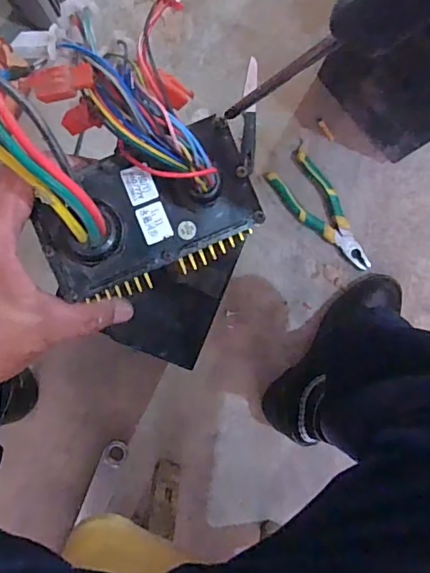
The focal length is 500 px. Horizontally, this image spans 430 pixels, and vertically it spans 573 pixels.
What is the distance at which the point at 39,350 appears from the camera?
26.0cm

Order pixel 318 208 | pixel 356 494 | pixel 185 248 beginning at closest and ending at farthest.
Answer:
pixel 185 248
pixel 356 494
pixel 318 208

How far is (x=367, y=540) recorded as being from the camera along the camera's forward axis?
403mm

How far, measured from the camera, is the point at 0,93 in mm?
188

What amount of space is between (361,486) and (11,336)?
11.86 inches

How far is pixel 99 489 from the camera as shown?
763 mm

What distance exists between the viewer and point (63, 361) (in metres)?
0.74

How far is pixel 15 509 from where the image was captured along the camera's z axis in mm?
760

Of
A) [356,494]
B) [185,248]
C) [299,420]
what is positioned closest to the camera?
[185,248]

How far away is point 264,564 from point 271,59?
25.54 inches

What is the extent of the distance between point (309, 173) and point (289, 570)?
1.664 feet

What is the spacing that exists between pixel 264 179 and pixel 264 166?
20 mm

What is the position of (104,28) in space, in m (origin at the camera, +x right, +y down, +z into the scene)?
(-0.168, -0.395, 0.720)

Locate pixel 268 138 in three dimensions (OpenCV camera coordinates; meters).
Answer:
(0.079, -0.221, 0.735)

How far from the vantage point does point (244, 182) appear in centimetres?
27.9

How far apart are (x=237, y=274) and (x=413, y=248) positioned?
267 millimetres

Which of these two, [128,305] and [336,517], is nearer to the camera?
[128,305]

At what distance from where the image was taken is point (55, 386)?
750 millimetres

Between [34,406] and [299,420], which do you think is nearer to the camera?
[299,420]

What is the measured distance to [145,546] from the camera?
556 mm

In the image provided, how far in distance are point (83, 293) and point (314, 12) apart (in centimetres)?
64.7

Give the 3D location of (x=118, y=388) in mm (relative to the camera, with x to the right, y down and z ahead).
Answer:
(-147, 151, 760)
